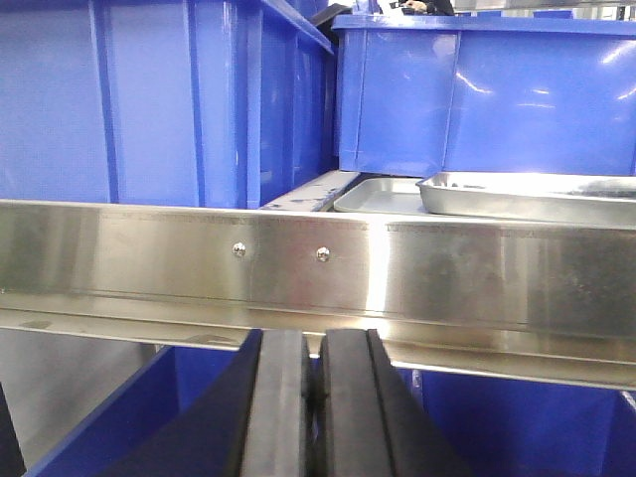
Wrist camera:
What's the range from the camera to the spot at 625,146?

about 527 mm

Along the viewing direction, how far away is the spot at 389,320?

about 304 mm

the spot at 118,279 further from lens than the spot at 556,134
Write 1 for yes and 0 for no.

0

